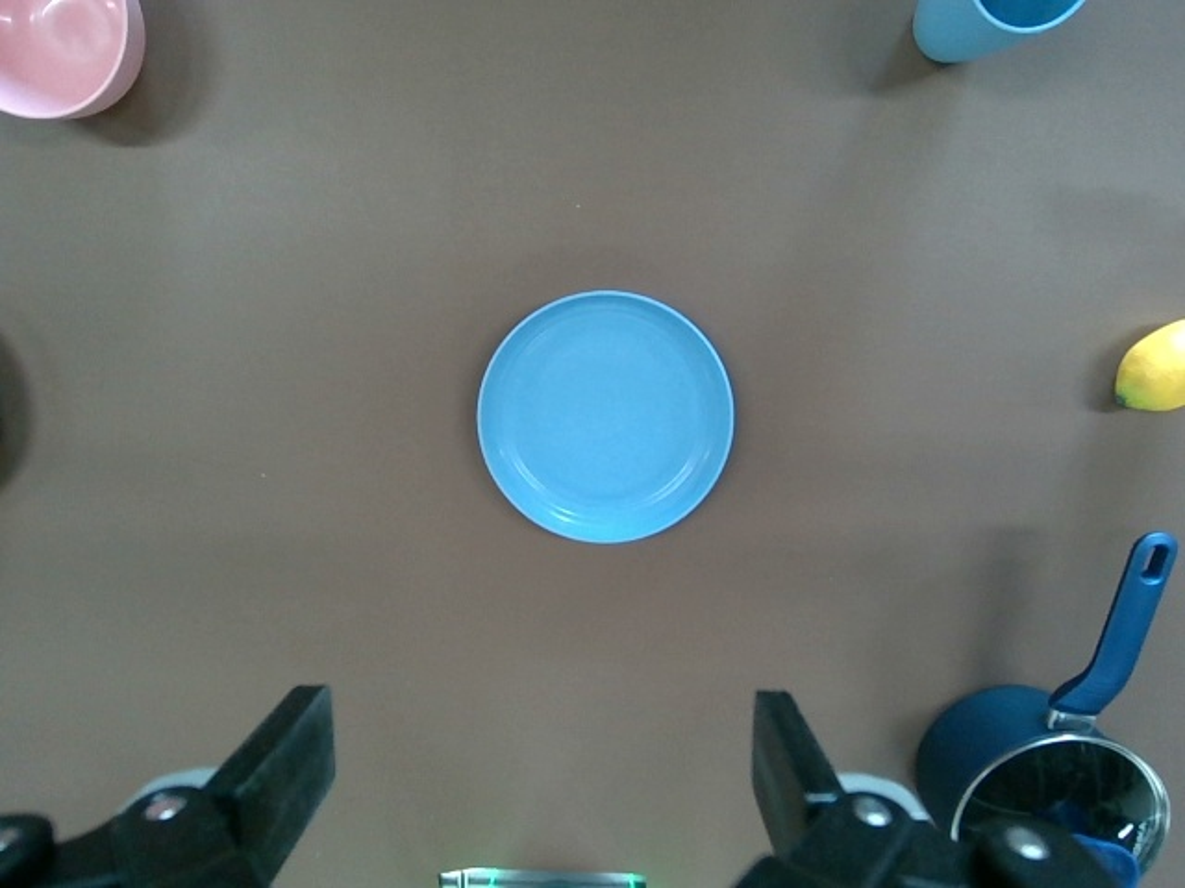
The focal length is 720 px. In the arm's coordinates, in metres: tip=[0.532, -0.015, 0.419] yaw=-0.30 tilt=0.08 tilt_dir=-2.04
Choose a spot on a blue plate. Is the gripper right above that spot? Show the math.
Blue plate: pixel (606, 396)
Where the gripper would land: (585, 418)
Error right in the image: about 0.017 m
Error up in the image: about 0.018 m
Image right, in the arm's axes = (cos(yaw), sin(yaw)) = (cos(-0.30), sin(-0.30)) = (0.955, -0.296)
Image up, in the arm's axes = (-sin(yaw), cos(yaw)) = (0.296, 0.955)
Move = error right * image right + error up * image up = 0.017 * (0.955, -0.296) + 0.018 * (0.296, 0.955) = (0.022, 0.012) m
Goal = tip + move = (0.532, -0.015) + (0.022, 0.012) = (0.554, -0.003) m
Length of the move = sqrt(0.022^2 + 0.012^2) = 0.025 m
Lined up (within 0.02 m)? 0.025 >= 0.02, so no
